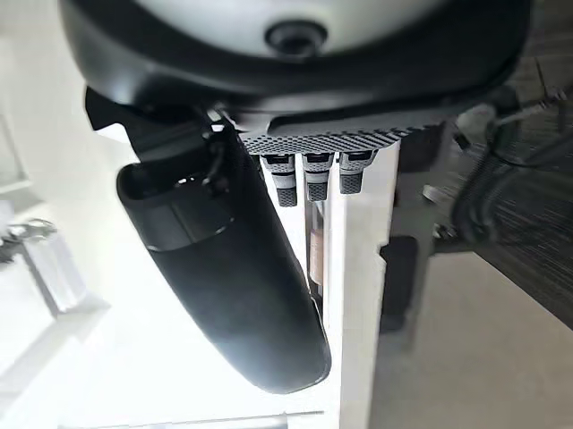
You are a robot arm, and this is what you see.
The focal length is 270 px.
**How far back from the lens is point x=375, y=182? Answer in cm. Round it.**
approx. 31 centimetres

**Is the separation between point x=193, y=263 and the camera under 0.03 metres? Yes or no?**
no

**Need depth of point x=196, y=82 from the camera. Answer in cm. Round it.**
approx. 5 centimetres

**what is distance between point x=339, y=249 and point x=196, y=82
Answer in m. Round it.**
approx. 0.33 metres

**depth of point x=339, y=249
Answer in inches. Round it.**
approx. 14 inches

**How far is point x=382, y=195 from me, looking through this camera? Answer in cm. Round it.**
approx. 31 centimetres

